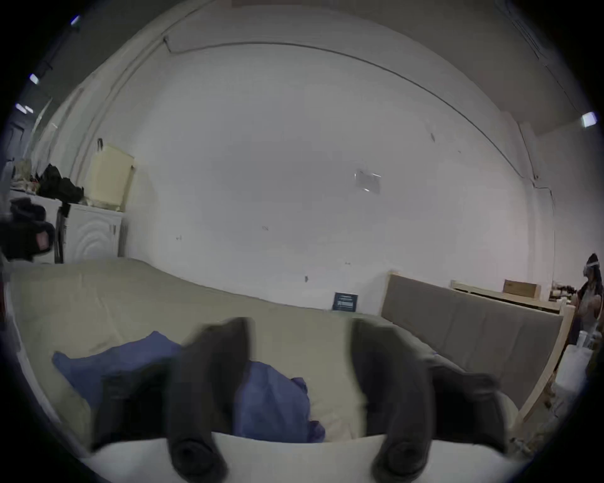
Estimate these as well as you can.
- Could you estimate how far the spot at column 149, row 230 is from the camera, in m?
- 1.09 m
- Could you estimate how far the spot at column 327, row 96 is from the camera, in m?
- 1.24 m
- Could you estimate how far the spot at column 340, row 297 is from the camera, in m?
- 1.21 m
- Could you estimate how far the spot at column 315, row 234 is from the camera, in m?
- 1.21 m
- Could you estimate how far the spot at column 340, row 239 is from the camera, in m?
- 1.23 m
